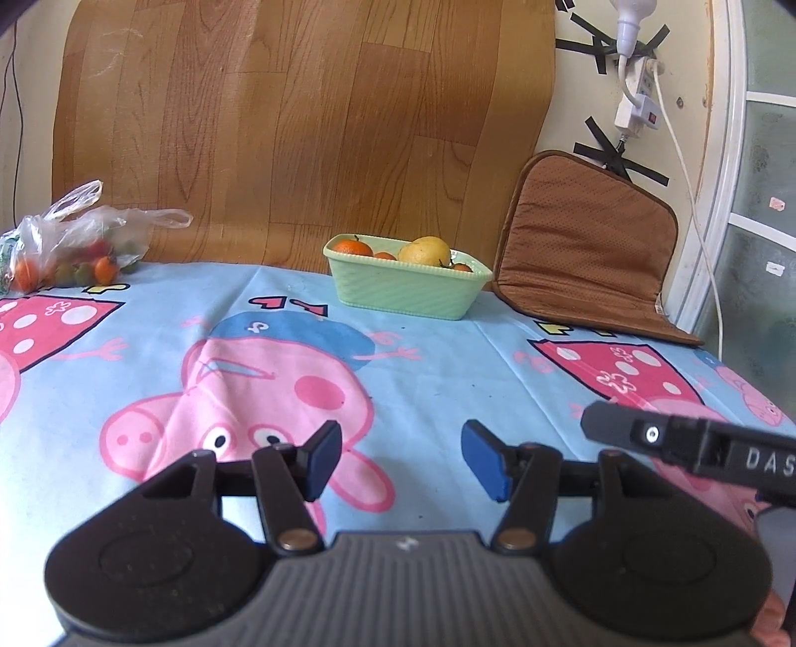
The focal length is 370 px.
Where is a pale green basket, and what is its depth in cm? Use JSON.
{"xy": [374, 284], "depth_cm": 34.7}
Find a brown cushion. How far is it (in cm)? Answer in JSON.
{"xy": [587, 243], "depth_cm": 53.2}
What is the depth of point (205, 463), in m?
0.085
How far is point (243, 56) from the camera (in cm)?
33.8
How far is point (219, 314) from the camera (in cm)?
28.9
